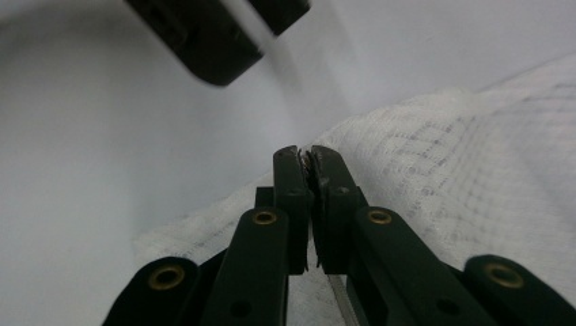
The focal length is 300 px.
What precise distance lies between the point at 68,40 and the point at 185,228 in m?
0.165

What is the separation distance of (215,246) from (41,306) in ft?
0.264

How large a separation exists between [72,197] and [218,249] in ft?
0.275

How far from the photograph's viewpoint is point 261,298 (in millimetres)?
49

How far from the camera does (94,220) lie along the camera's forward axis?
14.0cm

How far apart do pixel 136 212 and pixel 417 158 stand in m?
0.130

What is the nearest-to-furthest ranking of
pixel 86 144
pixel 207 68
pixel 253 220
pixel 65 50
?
pixel 253 220
pixel 207 68
pixel 86 144
pixel 65 50

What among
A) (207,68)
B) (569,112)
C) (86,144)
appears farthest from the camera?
(86,144)

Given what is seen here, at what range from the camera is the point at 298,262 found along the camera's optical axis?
0.260 ft

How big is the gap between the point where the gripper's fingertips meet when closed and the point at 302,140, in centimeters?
3.6

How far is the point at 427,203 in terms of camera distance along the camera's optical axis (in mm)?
118

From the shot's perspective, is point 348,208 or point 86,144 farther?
point 86,144

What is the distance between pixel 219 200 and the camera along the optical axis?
0.442 ft

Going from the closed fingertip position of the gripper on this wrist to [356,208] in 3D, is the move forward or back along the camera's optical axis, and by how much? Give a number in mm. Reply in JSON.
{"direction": "back", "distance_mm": 37}

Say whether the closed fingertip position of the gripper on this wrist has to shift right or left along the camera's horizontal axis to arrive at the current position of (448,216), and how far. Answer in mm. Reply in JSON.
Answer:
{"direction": "right", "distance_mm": 55}

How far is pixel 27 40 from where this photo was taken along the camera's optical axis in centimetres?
20.3

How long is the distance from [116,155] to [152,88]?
0.142 ft

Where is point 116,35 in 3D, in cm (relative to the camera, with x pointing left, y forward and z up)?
(11.2, 19.1, 8.4)

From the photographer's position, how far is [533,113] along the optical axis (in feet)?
0.419

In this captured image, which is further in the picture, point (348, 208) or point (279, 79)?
point (279, 79)

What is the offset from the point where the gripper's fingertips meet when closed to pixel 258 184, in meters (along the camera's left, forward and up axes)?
(0.022, 0.022, -0.001)

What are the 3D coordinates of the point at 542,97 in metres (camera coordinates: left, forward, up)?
(-0.113, 0.129, 0.029)

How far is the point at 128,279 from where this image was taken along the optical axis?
12.6 centimetres

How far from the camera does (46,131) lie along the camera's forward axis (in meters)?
0.167

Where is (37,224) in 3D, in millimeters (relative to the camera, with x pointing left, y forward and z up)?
(122, 143, -30)

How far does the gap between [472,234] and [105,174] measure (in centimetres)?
16.9

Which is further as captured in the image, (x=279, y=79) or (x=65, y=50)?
(x=65, y=50)
